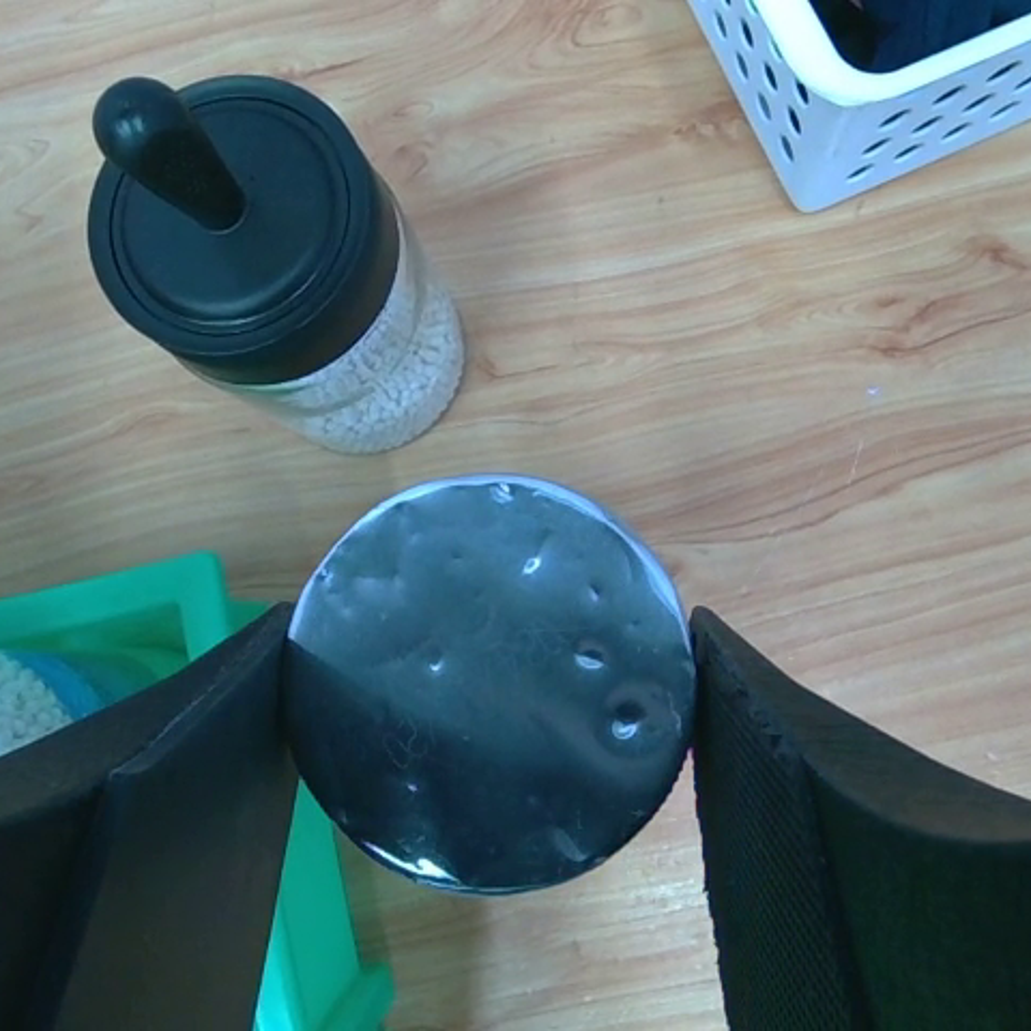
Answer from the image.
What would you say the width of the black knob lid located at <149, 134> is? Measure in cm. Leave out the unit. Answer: 1.5
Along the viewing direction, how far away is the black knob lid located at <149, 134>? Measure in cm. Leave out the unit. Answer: 15.3
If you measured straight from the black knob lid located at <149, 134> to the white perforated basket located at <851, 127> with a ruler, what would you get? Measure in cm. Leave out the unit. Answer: 16.4
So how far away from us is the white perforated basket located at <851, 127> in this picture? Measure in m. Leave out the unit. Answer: 0.227
